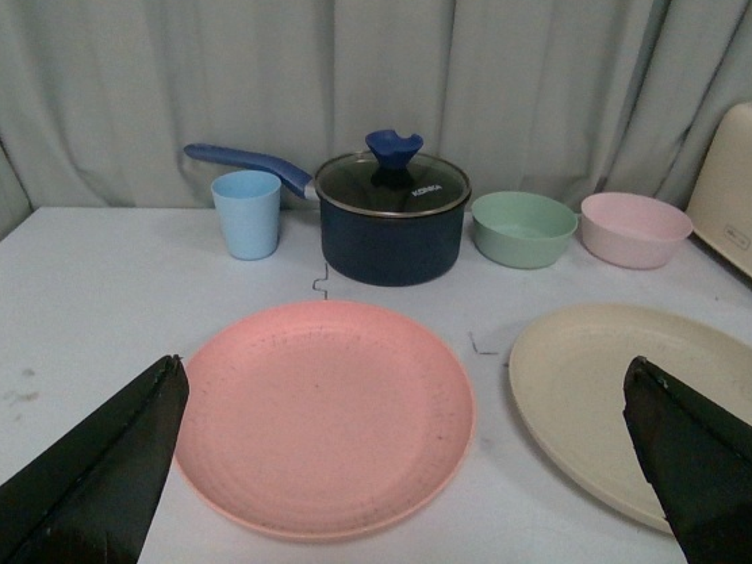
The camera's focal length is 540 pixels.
Where's the cream plate @ (571, 357) relative to the claw, left or right? Tell me briefly.
Answer: right
If the end effector travels 0.1 meters straight along where it's pointed, does it stop short of the cream plate @ (571, 357)?
Answer: yes
